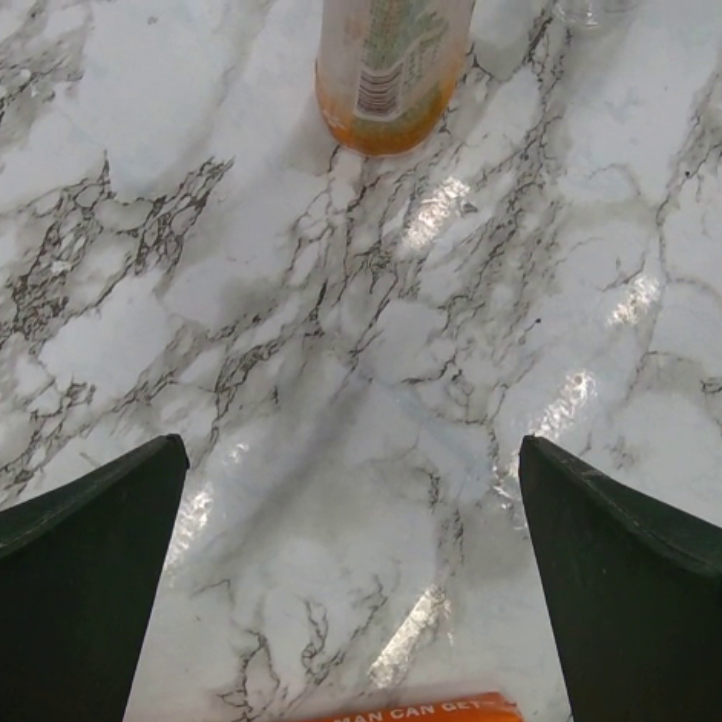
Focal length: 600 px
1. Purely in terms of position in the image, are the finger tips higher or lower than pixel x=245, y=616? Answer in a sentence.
The finger tips are higher in the image.
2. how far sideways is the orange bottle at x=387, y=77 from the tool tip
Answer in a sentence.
Compared with the fingertips, the orange bottle at x=387, y=77 sits off to the side by 0.011 meters right.
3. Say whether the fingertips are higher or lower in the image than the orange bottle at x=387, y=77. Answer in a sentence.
In the image, the fingertips appear lower than the orange bottle at x=387, y=77.
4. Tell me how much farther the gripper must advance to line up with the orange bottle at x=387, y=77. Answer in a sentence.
Counting only the direction the gripper points, the orange bottle at x=387, y=77 is ahead of the jaw tips by 0.146 meters.
